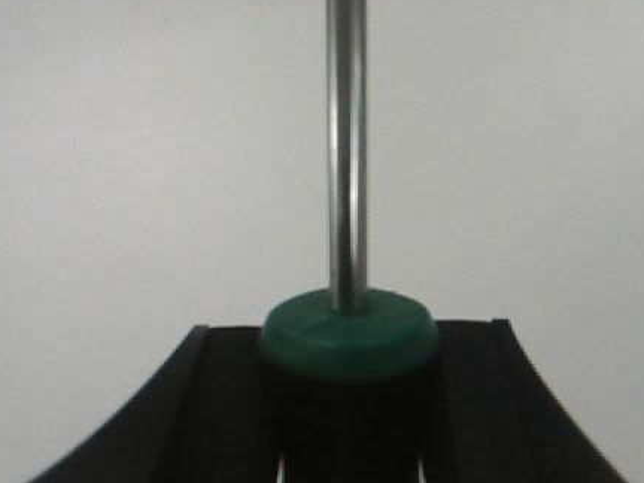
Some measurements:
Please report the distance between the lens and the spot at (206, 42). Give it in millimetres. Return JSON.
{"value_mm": 370}

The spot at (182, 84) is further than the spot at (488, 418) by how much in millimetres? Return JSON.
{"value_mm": 280}

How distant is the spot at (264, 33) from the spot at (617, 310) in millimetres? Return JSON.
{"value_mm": 214}

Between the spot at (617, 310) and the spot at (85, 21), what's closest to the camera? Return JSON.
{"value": "spot at (617, 310)"}

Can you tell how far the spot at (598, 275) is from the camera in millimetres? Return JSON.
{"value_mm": 326}

